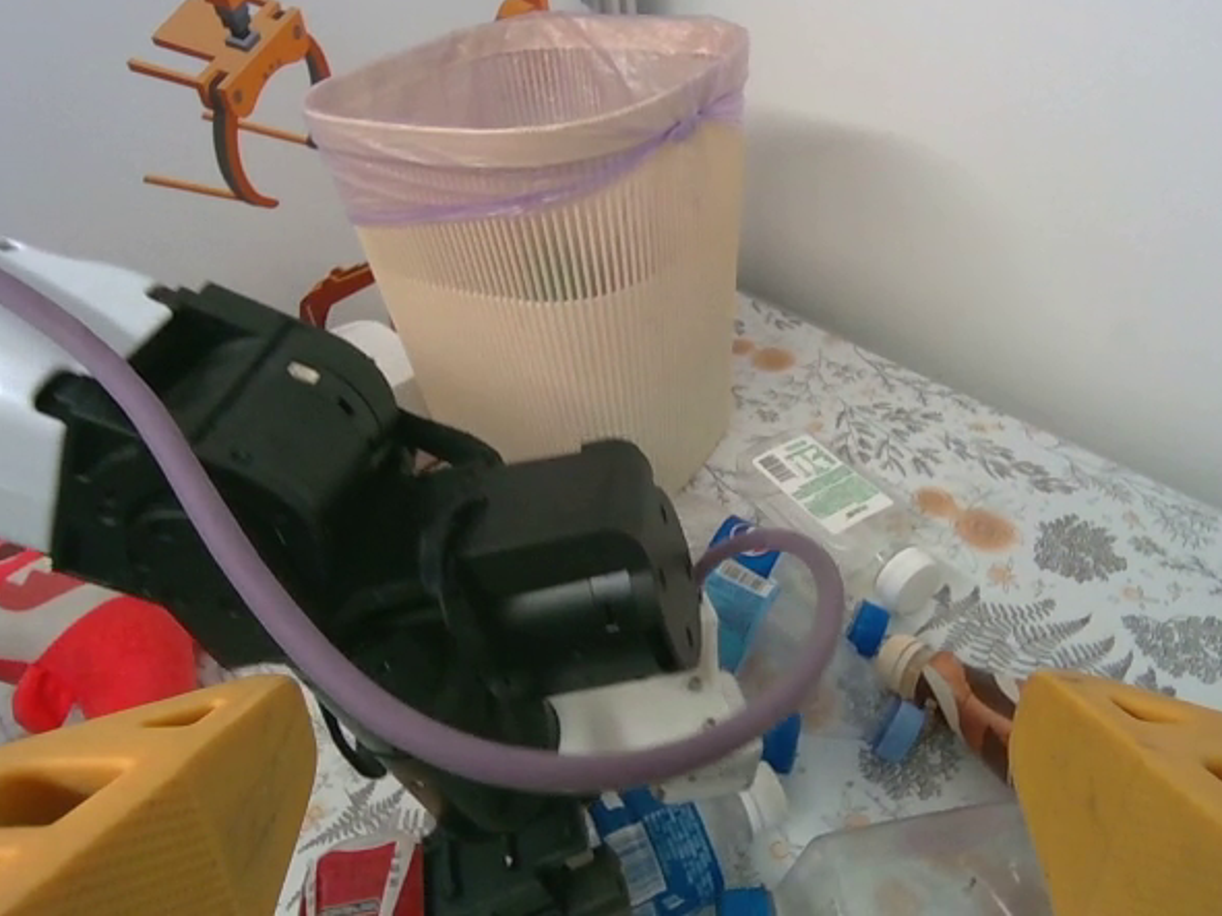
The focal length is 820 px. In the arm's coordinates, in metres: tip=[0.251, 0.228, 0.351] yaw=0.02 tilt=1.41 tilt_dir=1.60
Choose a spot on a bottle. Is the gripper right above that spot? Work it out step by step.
Bottle: at (960, 863)
Spot straight below the gripper: below the picture
Offset right in the picture: about 0.121 m
Offset up in the picture: about 0.137 m
Picture right, in the arm's axes = (cos(yaw), sin(yaw)) = (cos(0.02), sin(0.02)) = (1.000, 0.020)
Picture up, in the arm's axes = (-sin(yaw), cos(yaw)) = (-0.020, 1.000)
Move = offset right * picture right + offset up * picture up = 0.121 * (1.000, 0.020) + 0.137 * (-0.020, 1.000) = (0.118, 0.139) m
Target = tip + move = (0.251, 0.228) + (0.118, 0.139) = (0.369, 0.367) m
Distance to move = sqrt(0.118^2 + 0.139^2) = 0.182 m
Lined up (within 0.02 m)? 0.182 >= 0.02, so no
